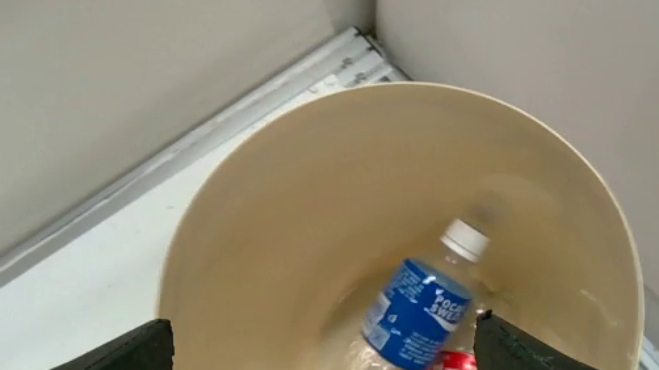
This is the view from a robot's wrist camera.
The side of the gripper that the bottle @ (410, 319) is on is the right.
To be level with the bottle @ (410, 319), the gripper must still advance 12.9 cm.
